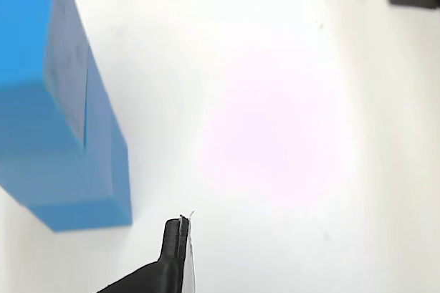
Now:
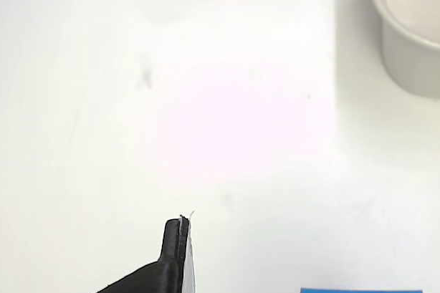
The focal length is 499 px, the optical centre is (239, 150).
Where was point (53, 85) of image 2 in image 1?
out of view
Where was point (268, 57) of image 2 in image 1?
out of view
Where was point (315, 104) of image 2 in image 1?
out of view
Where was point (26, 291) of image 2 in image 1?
out of view
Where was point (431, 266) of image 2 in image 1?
[212, 66]
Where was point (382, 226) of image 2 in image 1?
[149, 36]
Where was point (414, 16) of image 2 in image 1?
out of view
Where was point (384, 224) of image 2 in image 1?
[152, 33]
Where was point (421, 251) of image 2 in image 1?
[197, 52]
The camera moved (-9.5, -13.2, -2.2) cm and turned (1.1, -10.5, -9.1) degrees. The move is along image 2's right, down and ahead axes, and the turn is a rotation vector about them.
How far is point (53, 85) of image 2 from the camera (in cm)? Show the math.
Match in image 1: out of view, so can't triangulate
Estimated depth ≈ 43.1 cm
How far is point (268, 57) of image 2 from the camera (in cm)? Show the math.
Match in image 1: out of view, so can't triangulate
Estimated depth ≈ 42.3 cm
